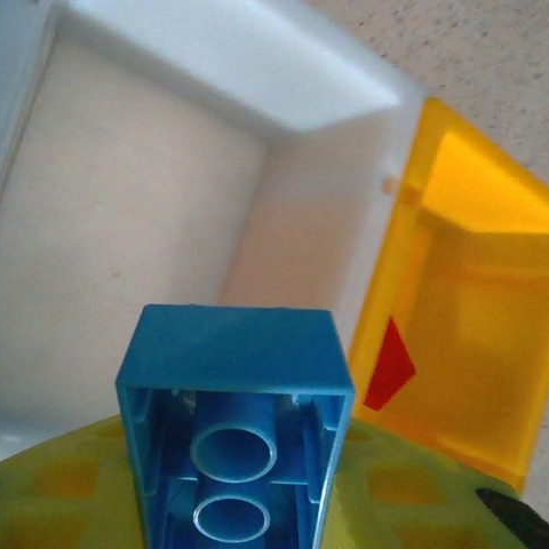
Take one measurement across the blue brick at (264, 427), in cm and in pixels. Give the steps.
Actual size ≈ 3.0 cm
Opposite edges: (125, 427), (347, 427)
Apparent size = 347 - 125 = 222 px
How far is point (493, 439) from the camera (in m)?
0.203
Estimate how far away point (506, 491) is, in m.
0.062
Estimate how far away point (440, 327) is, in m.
0.241
